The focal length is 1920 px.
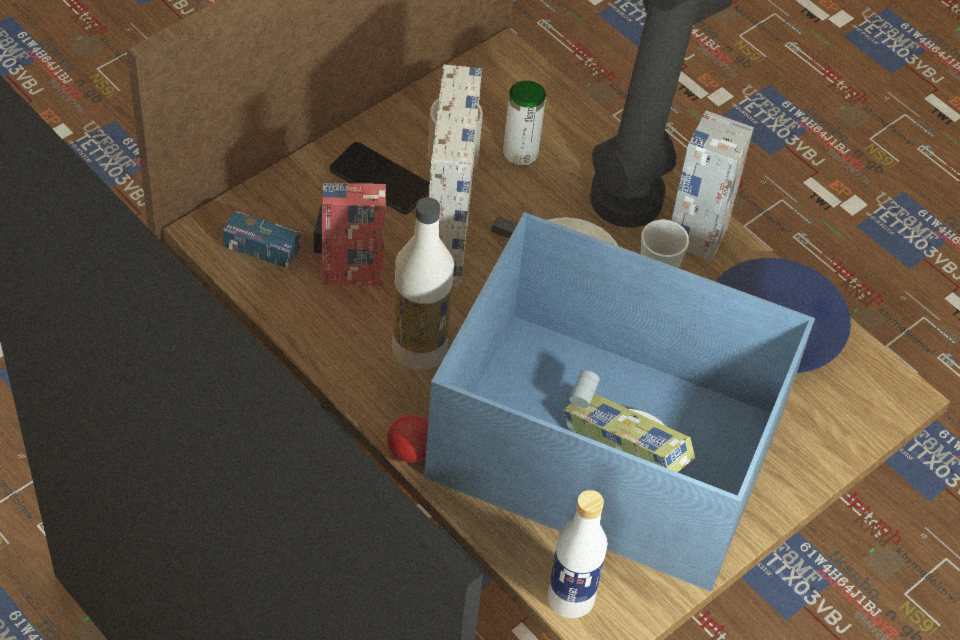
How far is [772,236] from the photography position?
374.4cm

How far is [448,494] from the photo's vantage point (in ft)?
8.225

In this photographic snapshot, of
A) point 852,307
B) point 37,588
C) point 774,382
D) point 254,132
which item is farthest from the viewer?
point 852,307

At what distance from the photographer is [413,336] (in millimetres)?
2563

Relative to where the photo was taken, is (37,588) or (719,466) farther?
(37,588)

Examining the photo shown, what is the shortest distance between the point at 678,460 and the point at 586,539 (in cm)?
20.9

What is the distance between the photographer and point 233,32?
8.430 ft

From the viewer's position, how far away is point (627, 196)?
109.19 inches

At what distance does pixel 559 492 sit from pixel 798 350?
0.348 metres

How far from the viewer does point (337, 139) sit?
9.403 feet

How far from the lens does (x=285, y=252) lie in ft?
8.812

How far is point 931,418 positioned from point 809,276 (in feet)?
0.879

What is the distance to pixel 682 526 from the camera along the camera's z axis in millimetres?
2359

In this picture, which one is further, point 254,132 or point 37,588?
point 37,588

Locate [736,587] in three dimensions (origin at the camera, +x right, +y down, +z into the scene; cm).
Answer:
(43.6, 45.5, 327.1)

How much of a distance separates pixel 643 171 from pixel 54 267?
866mm

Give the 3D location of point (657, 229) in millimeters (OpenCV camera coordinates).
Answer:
(248, -127, 2691)

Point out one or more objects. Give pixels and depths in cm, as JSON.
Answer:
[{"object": "box", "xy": [455, 157], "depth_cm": 250.6}]
